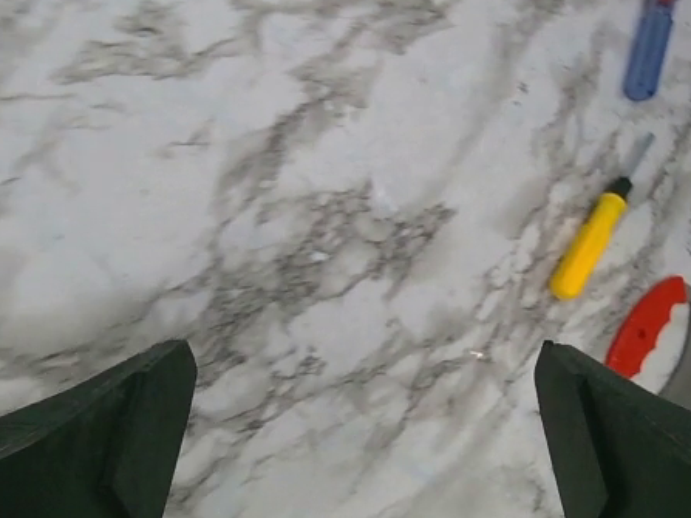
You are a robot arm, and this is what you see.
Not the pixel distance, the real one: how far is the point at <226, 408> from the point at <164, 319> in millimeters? 53 millimetres.
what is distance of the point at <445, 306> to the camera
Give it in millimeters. 352 millimetres.
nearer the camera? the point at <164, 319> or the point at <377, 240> The point at <164, 319>.
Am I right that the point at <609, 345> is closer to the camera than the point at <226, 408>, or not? No.
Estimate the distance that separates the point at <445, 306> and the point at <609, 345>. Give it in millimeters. 126 millimetres.
